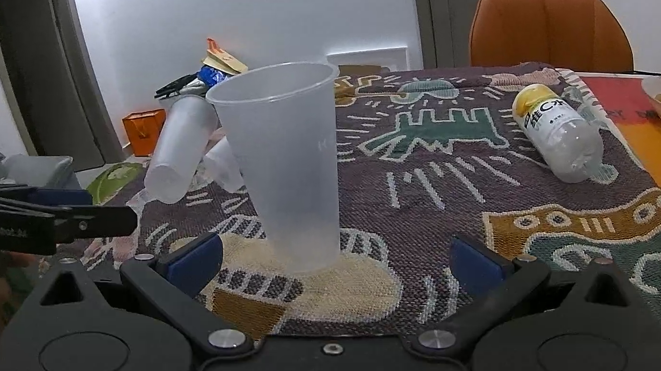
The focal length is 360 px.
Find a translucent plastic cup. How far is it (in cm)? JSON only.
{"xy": [275, 112], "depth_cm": 19.4}
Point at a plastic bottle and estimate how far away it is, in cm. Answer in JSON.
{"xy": [566, 140], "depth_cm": 28.2}
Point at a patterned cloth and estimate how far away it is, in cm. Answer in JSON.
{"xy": [435, 159], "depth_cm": 38.3}
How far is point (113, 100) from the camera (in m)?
2.524
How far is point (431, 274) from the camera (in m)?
0.243
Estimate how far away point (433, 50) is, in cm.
177.8
